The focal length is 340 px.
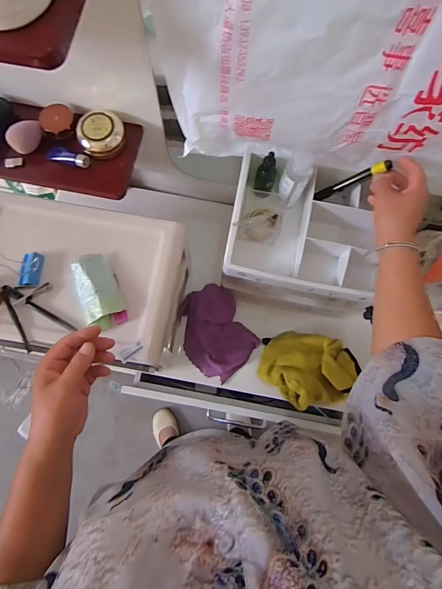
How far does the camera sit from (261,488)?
30.6 centimetres

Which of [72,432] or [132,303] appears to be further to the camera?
[132,303]

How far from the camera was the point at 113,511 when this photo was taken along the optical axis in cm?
31.1

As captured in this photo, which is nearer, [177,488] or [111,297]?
[177,488]

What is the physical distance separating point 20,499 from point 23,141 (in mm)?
486

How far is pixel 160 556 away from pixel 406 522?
0.609 ft

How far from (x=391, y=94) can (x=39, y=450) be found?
1.818 ft

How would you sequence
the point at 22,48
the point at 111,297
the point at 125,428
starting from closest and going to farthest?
the point at 22,48 → the point at 111,297 → the point at 125,428

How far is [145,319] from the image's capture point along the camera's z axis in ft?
1.683

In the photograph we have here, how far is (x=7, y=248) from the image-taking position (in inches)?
21.26

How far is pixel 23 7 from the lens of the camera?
28.9cm

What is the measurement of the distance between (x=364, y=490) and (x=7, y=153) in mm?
659

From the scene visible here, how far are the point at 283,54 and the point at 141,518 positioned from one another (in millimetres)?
468

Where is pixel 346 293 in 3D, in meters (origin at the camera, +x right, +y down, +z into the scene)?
(0.203, -0.002, 0.550)

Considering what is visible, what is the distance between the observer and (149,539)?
278 mm

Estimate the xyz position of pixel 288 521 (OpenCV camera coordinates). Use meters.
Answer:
(0.053, 0.179, 0.270)

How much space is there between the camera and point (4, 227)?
0.546 meters

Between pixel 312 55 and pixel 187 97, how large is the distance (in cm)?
17.4

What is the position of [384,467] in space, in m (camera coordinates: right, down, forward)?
(0.164, 0.174, 0.343)

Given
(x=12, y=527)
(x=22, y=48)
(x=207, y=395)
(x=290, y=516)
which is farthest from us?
(x=207, y=395)

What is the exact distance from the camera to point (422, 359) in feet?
1.253

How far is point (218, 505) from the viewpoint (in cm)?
28.7

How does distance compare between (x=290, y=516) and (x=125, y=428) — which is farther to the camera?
(x=125, y=428)
